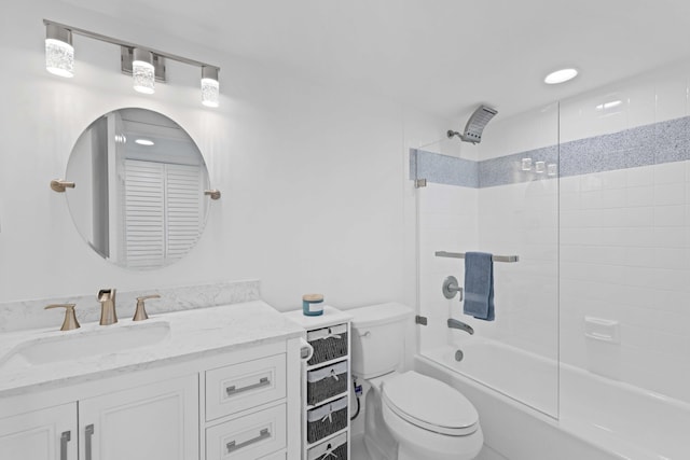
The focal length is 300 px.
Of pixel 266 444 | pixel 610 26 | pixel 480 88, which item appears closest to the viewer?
pixel 266 444

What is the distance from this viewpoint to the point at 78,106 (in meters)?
1.26

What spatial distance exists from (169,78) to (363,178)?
1.20 m

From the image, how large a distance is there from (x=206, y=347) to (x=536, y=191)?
1.91m

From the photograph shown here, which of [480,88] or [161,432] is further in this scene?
[480,88]

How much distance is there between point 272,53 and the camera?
1.60 m

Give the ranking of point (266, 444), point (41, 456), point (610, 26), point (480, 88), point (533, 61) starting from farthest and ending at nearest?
point (480, 88)
point (533, 61)
point (610, 26)
point (266, 444)
point (41, 456)

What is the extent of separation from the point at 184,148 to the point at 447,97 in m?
1.72

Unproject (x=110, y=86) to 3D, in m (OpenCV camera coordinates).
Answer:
(-1.01, -0.62, 1.32)

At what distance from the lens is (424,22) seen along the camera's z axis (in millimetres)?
1363

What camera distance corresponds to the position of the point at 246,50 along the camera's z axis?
1.56 m

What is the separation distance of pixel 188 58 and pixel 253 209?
30.7 inches

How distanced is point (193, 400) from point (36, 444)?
37 cm

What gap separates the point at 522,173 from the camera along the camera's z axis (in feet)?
6.12

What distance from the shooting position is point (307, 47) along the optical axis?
156 centimetres

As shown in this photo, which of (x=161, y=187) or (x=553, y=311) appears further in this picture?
(x=553, y=311)

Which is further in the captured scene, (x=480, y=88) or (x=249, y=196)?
(x=480, y=88)

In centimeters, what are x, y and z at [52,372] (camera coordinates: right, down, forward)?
(-81, 39, 84)

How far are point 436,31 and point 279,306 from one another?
5.27 ft

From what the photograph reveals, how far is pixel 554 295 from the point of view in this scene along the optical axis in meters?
1.79

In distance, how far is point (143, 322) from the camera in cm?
126

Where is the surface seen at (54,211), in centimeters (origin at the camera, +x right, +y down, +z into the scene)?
(-116, -7, 121)

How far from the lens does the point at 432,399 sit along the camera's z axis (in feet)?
5.10
